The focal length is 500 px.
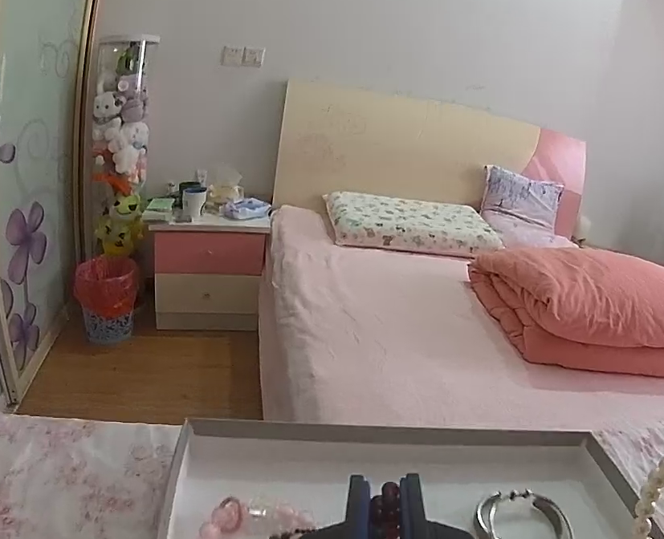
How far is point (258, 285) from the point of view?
1950mm

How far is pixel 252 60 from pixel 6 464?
1.999m

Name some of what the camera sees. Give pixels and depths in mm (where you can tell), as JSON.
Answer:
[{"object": "pink bed", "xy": [427, 329], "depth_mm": 1279}, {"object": "silver bangle", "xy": [527, 533]}, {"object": "shallow white tray", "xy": [387, 441], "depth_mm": 343}, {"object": "nightstand", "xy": [208, 273], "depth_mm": 1905}]

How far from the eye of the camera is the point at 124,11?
1.807 m

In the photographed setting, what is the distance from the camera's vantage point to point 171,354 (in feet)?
5.942

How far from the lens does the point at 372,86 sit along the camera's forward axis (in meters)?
2.107

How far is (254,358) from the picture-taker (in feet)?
6.039

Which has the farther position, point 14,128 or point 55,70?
point 55,70

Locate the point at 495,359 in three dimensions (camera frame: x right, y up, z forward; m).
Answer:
(0.413, -0.221, 1.184)

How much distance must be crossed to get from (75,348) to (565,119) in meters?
2.494

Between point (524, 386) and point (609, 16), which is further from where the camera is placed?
point (609, 16)

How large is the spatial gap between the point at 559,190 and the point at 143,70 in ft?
6.384

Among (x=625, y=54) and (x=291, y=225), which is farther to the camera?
(x=625, y=54)

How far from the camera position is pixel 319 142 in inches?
82.15

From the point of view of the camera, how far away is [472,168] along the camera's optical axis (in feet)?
7.259

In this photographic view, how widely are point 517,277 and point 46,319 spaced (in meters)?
1.715

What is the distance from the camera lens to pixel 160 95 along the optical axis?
1.974 metres

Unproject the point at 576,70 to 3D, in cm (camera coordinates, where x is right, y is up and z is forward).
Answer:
(119.4, 108.5, 217.8)
